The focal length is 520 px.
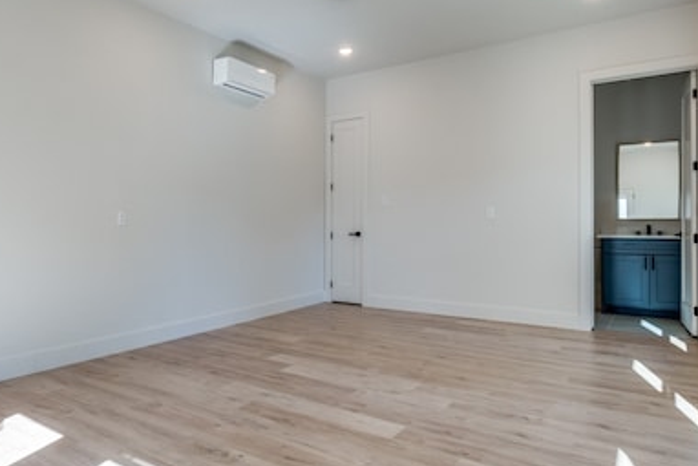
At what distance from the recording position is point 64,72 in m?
3.59

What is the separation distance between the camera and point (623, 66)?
5.17 meters

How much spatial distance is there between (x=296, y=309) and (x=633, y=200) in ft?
13.7

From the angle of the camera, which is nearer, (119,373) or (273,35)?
(119,373)

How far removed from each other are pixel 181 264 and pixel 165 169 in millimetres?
881

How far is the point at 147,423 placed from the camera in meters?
2.68

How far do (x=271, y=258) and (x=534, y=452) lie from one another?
3.76 metres

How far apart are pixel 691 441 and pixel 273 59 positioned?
4.82m

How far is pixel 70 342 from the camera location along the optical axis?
3.65 m

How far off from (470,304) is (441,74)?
254cm

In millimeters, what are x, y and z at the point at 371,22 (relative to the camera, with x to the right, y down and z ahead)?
(175, -1918, 4843)

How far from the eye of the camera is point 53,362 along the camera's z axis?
138 inches

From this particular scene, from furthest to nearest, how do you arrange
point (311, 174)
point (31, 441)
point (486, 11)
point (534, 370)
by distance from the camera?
1. point (311, 174)
2. point (486, 11)
3. point (534, 370)
4. point (31, 441)

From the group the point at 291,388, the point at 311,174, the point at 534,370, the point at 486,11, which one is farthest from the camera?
the point at 311,174

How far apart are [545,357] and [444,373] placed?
989 millimetres

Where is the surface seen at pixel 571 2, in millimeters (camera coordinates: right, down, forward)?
(1803, -1929, 4711)

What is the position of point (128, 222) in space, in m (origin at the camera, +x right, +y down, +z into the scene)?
(-1.84, -0.09, 4.13)

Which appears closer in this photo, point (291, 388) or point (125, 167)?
point (291, 388)

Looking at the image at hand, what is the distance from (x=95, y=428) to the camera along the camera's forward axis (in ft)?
8.39

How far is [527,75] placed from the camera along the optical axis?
5.60 meters

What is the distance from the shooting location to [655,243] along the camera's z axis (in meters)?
6.20

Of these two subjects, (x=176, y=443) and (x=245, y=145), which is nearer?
(x=176, y=443)

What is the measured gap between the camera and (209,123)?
16.2ft
